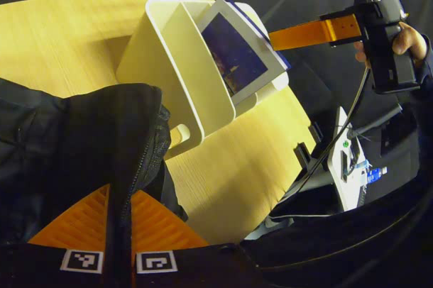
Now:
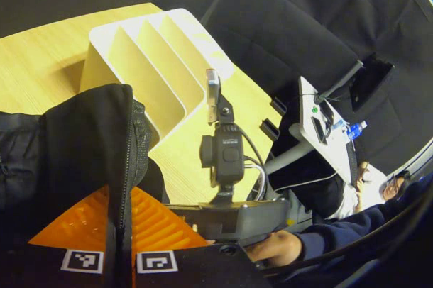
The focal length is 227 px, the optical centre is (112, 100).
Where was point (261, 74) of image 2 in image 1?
[304, 95]
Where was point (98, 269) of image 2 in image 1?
on the gripper
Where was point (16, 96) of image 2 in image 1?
[47, 59]
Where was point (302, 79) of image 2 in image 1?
[341, 110]
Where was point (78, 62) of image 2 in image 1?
[123, 37]
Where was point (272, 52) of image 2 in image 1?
[318, 73]
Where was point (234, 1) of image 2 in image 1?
[293, 12]
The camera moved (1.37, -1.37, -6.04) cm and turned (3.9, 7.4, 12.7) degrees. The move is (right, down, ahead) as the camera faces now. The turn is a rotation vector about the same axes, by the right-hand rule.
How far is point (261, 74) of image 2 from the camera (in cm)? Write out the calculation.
Same point in image 1: (304, 95)
Lens distortion: too large to triangulate
Depth by eye ≈ 124.3 cm
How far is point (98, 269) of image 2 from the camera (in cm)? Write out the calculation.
Same point in image 1: it moves with the camera, so can't triangulate
Depth by eye ≈ 5.6 cm
